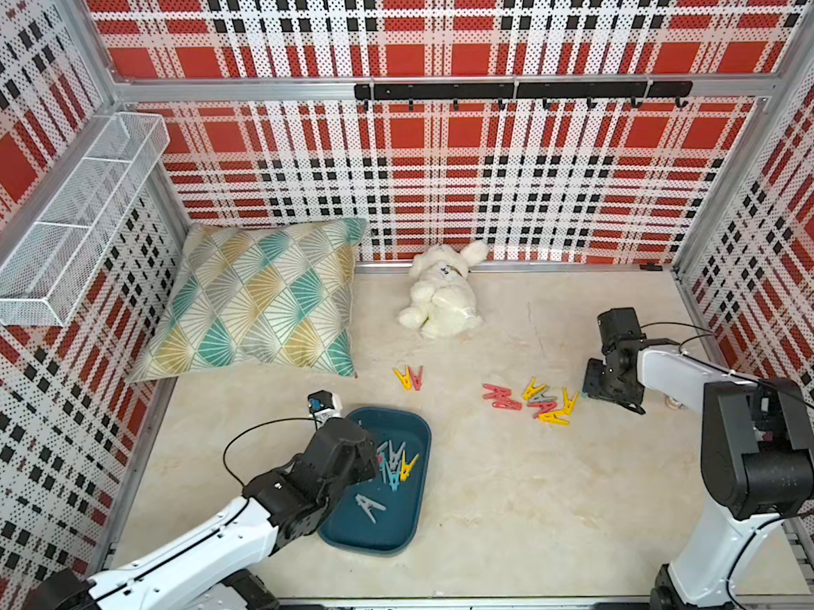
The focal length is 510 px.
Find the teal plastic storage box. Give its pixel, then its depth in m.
(387, 517), 0.861 m
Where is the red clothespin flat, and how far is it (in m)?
(501, 395), 1.005 m
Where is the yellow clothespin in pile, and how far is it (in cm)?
(548, 416), 97.1 cm
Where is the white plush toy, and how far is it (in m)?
(442, 305), 1.046 m
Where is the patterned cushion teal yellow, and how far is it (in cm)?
(267, 294), 95.8 cm
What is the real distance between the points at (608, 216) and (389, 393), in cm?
65.5
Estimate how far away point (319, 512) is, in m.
0.625
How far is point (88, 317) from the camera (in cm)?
87.1
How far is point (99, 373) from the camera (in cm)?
89.7
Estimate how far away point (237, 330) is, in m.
0.926
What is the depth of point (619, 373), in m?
0.767
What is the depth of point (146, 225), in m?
1.061
